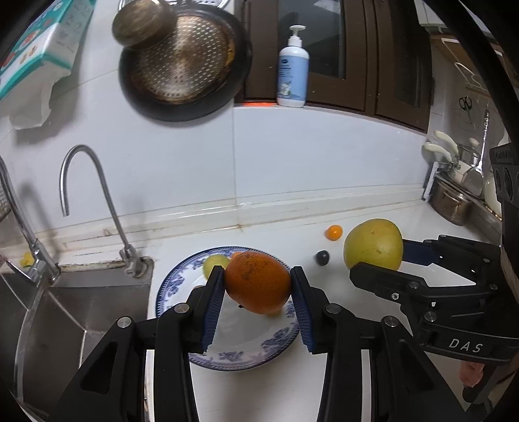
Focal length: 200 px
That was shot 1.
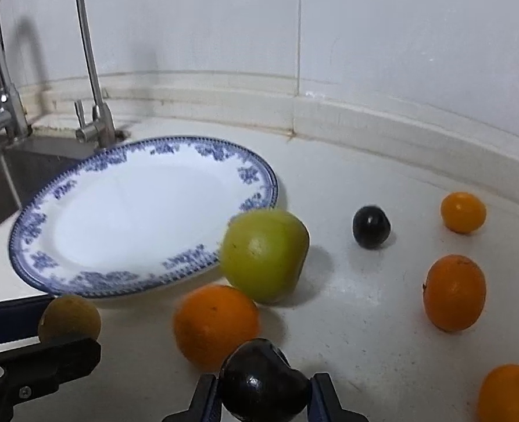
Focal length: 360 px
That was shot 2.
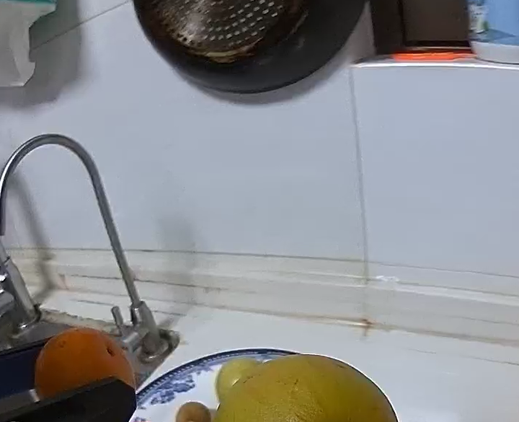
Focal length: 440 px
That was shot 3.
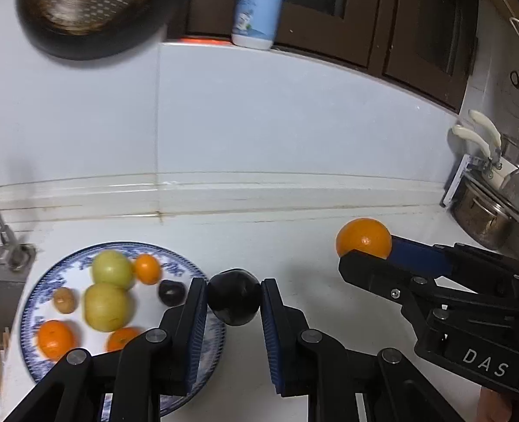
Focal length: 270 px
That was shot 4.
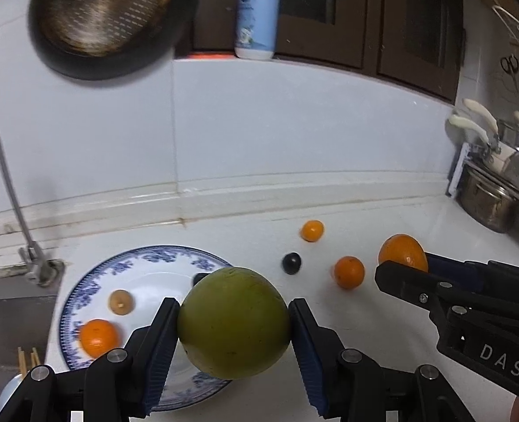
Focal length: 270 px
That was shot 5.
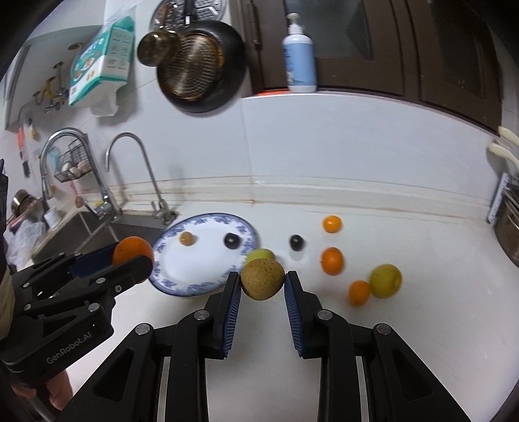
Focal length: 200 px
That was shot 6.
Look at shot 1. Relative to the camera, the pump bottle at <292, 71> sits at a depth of 30 cm.
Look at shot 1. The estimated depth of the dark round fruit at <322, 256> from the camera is 33 cm.
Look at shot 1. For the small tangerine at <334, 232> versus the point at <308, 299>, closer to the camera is the point at <308, 299>.
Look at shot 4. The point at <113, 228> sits 34 cm from the camera.
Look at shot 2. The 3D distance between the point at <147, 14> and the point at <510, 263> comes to 48 cm.
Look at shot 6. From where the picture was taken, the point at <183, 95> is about 33 cm away.
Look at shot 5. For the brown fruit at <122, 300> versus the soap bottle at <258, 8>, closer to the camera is the brown fruit.
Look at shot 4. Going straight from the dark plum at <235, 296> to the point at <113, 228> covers 30 cm.
